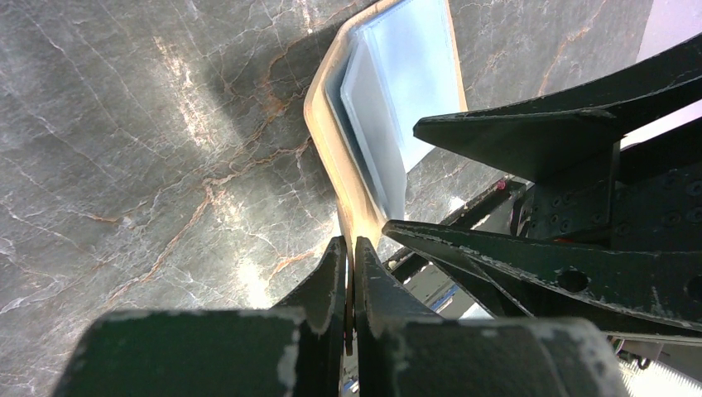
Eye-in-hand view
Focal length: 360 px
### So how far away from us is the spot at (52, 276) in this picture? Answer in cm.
13 cm.

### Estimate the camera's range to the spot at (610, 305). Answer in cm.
11 cm.

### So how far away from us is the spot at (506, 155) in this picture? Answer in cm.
19 cm.

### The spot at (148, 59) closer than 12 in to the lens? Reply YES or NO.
YES.

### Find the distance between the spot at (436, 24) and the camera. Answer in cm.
21 cm.

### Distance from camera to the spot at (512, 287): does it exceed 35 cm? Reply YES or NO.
NO.

